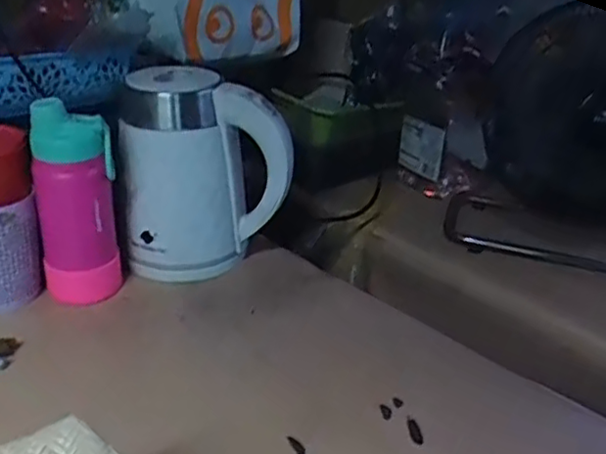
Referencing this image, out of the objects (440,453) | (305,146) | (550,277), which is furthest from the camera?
(305,146)

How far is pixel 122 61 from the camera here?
76.5 centimetres

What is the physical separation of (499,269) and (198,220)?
1.263 feet

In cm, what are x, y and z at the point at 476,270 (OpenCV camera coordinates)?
(21.7, 5.5, 80.9)

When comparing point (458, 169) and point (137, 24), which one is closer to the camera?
point (137, 24)

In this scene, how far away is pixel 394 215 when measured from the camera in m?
0.964

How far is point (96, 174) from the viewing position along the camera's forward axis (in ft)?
2.103

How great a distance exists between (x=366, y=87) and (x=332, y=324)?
490mm

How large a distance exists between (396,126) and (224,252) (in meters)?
0.423

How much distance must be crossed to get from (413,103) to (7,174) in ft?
1.945

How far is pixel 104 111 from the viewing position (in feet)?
2.540

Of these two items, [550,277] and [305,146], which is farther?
[305,146]

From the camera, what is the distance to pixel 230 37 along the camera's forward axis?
83.9 centimetres

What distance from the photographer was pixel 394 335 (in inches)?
25.59

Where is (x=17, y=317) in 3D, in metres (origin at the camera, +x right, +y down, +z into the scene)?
(-0.291, 0.092, 0.657)

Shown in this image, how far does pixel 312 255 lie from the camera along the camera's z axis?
3.157ft

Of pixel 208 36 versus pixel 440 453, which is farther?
pixel 208 36

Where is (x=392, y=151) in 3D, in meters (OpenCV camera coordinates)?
(0.144, -0.123, 1.043)

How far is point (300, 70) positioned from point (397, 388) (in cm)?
66.9

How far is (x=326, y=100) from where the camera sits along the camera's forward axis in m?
1.047

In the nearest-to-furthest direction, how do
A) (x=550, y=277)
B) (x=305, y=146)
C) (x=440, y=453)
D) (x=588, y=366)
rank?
(x=440, y=453) → (x=588, y=366) → (x=550, y=277) → (x=305, y=146)

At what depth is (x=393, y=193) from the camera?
1014 millimetres

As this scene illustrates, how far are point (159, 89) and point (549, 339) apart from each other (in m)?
0.511
